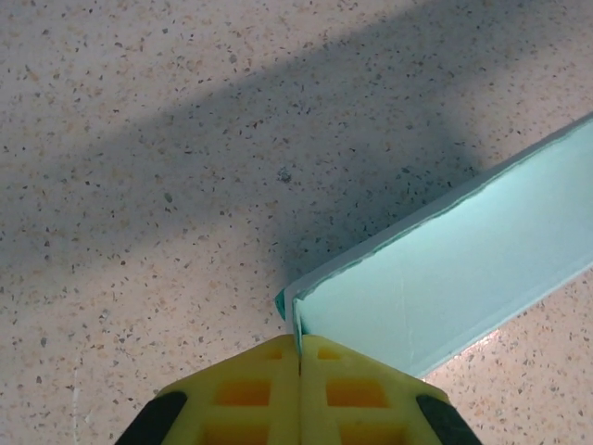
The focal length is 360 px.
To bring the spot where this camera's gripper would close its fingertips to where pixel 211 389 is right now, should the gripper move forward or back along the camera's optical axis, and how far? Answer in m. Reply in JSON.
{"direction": "back", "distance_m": 0.028}

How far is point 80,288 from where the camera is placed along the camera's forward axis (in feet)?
0.605

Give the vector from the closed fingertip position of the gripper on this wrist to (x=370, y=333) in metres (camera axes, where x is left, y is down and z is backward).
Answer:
(-0.021, 0.000, -0.018)

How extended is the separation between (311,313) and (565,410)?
22.0 cm

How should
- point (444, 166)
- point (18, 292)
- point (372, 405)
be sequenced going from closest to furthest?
point (372, 405) → point (18, 292) → point (444, 166)

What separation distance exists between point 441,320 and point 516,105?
7.15 inches

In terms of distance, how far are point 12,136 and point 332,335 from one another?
0.189 meters

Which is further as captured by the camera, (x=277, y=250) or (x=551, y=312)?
(x=551, y=312)

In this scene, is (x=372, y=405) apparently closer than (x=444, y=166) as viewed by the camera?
Yes

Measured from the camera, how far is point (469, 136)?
22.2cm

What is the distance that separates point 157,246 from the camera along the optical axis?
19.1 centimetres

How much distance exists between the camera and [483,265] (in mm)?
118

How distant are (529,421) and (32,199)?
0.311 metres

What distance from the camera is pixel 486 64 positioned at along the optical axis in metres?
0.226

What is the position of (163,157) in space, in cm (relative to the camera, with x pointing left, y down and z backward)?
(7.2, -3.5, -19.4)

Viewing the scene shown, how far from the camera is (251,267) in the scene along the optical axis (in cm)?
19.8

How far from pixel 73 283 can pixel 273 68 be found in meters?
0.158

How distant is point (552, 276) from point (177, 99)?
190mm

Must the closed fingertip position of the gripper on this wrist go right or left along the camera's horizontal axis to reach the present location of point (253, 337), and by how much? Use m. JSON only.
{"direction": "left", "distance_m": 0.025}

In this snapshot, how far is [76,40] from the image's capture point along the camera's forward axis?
0.620 feet

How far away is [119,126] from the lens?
19.1 cm

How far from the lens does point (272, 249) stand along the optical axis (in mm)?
201

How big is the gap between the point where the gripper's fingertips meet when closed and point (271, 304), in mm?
108

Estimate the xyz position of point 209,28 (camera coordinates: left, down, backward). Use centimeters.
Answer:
(4.8, -10.8, -20.0)

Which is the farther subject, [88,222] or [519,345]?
[519,345]

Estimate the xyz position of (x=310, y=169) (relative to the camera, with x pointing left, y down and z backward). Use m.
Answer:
(-0.008, -0.030, -0.206)

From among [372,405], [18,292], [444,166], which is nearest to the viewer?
[372,405]
